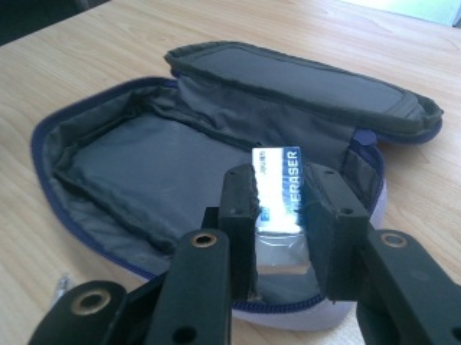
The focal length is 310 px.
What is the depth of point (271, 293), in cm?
15.6
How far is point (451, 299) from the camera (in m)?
0.053
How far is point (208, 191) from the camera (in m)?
0.208
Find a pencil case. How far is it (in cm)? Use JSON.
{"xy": [137, 148], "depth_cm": 23.5}
